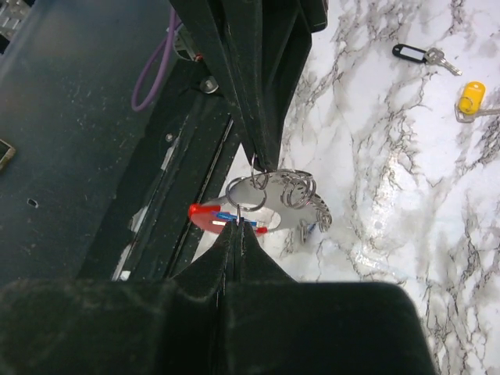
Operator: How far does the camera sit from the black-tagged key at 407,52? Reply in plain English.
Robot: It's about 414 mm away.
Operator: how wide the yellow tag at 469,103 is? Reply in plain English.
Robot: About 23 mm.
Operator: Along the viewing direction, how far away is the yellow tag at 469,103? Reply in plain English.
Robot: The camera is 374 mm from the yellow tag at 469,103.
